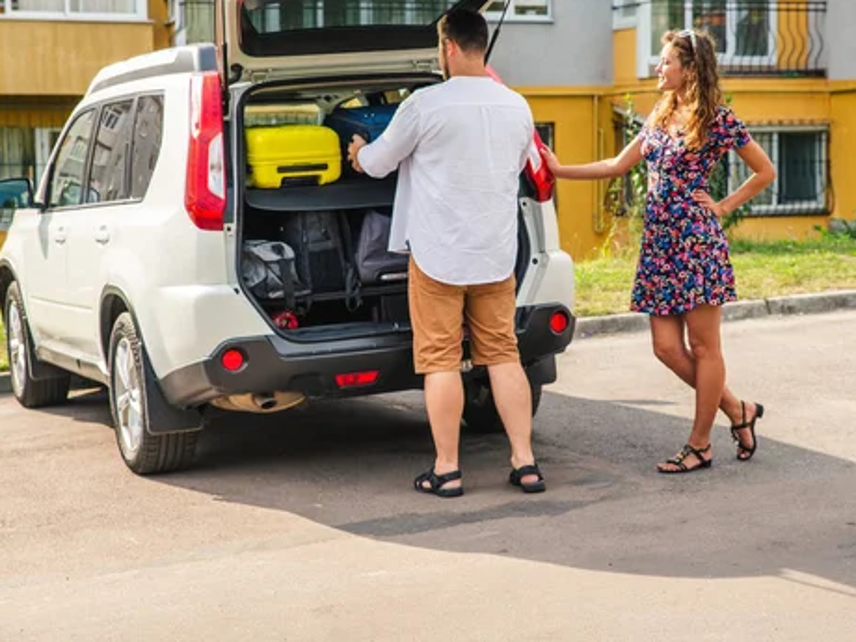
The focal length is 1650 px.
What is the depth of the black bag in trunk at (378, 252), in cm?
753.1
